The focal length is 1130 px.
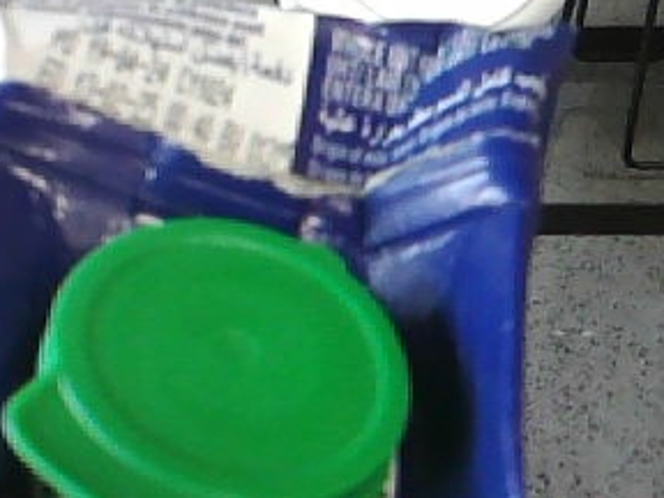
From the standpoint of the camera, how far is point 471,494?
9.1 cm

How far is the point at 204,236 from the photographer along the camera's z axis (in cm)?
9.8

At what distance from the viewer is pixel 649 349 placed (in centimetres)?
36.4

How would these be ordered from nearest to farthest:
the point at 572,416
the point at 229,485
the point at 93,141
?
the point at 229,485 < the point at 93,141 < the point at 572,416

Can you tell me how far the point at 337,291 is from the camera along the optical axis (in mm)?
98

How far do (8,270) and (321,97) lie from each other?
0.039 meters

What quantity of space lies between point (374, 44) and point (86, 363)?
0.054m

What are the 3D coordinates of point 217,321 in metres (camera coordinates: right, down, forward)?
(-0.009, 0.006, 0.092)

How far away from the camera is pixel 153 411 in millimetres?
84

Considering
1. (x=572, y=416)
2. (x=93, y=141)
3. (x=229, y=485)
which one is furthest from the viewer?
(x=572, y=416)

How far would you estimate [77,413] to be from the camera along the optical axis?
0.269 feet

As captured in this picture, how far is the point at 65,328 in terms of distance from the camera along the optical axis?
0.285ft

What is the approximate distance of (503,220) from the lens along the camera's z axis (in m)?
0.102

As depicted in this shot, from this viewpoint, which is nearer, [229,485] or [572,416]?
[229,485]

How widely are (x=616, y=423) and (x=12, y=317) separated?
10.71 inches

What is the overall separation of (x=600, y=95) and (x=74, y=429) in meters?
0.414

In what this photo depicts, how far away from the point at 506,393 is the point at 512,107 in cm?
3.0

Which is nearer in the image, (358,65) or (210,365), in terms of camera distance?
(210,365)

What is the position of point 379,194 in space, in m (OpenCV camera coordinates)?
(0.005, -0.005, 0.113)

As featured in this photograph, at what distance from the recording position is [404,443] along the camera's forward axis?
0.098 metres

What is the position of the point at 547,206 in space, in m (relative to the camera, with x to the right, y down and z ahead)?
(0.074, -0.015, 0.393)
